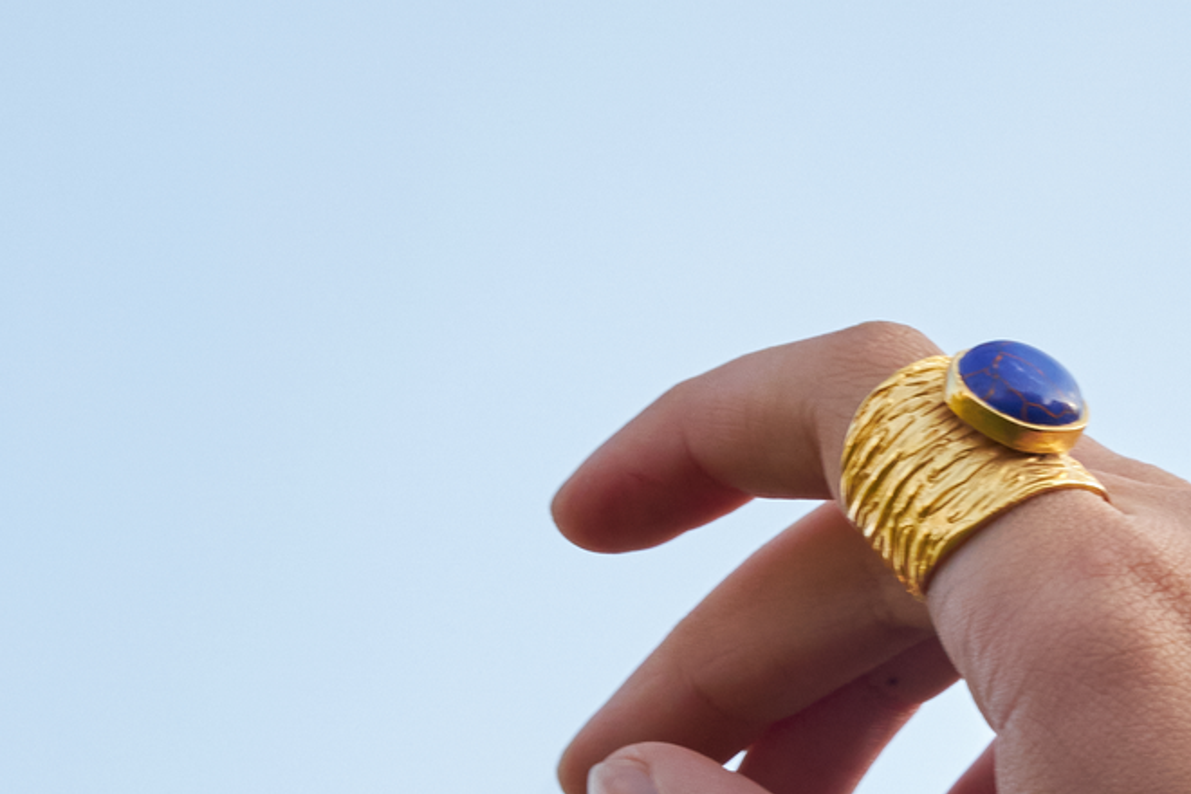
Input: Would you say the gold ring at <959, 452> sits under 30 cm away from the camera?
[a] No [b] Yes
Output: a
